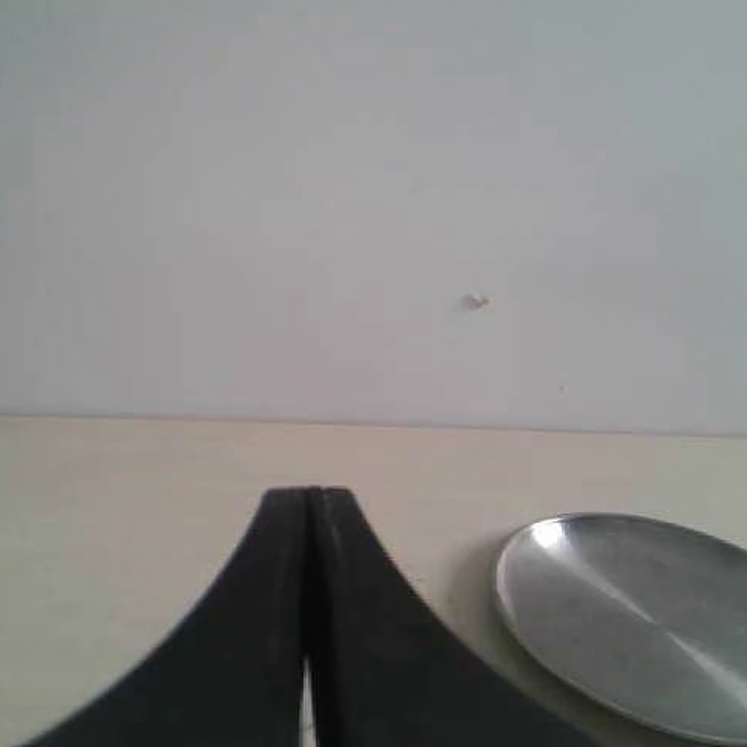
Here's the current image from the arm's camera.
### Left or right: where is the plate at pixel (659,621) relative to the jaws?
right

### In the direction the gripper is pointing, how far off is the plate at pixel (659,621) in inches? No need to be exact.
roughly 11 in

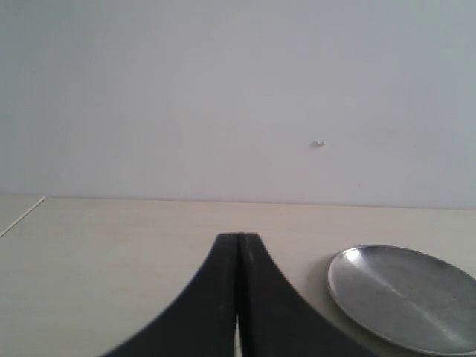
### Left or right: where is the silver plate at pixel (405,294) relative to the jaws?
right

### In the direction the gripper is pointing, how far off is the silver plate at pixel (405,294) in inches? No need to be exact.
roughly 11 in

